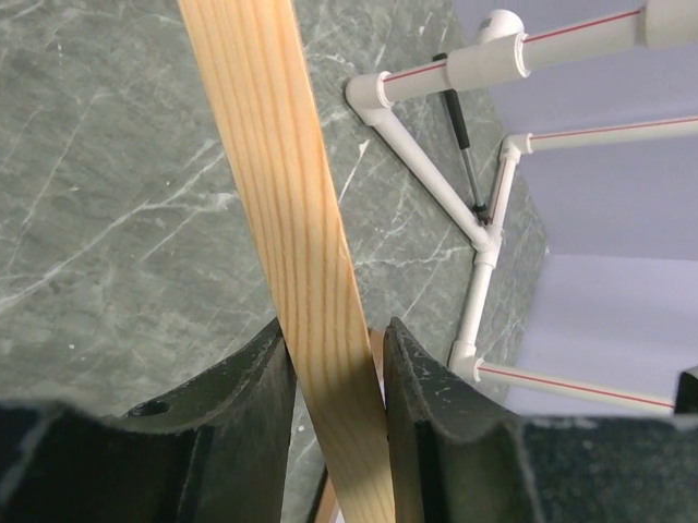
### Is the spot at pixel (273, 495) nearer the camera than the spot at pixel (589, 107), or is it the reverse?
spot at pixel (273, 495)

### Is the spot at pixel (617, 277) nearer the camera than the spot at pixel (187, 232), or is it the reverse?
spot at pixel (187, 232)

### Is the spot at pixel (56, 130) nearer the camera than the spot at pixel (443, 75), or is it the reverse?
spot at pixel (56, 130)

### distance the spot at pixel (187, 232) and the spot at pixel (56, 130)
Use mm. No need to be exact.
106

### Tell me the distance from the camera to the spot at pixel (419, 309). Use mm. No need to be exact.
619

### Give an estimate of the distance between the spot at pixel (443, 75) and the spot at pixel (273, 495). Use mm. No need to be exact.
382

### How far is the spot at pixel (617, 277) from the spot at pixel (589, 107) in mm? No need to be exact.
417

